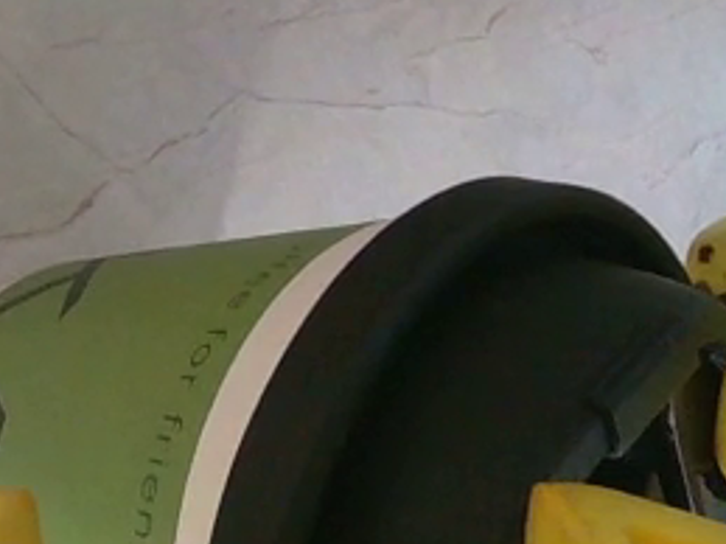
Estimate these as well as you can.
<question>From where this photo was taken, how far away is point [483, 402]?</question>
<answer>10.7 cm, roughly.</answer>
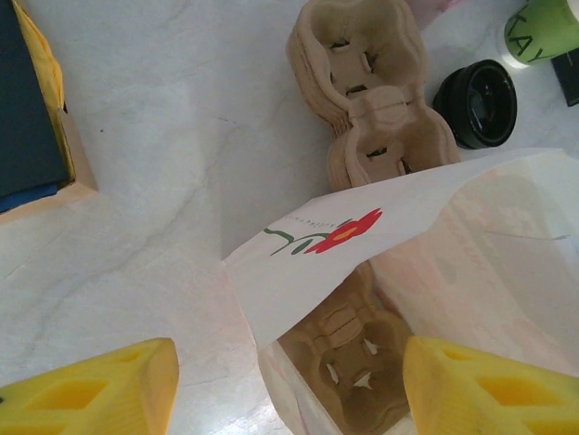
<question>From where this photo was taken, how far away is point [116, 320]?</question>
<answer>32.3 cm, roughly.</answer>
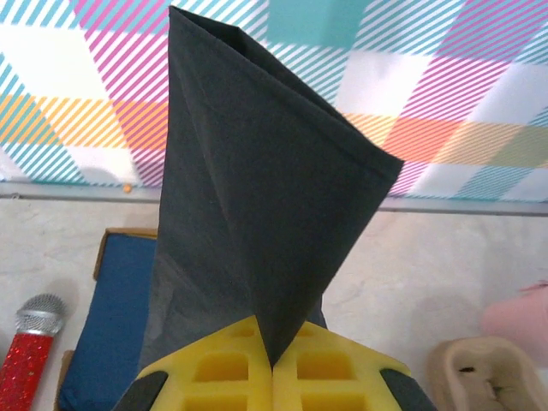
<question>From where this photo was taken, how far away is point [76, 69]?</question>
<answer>35.4 cm, roughly.</answer>
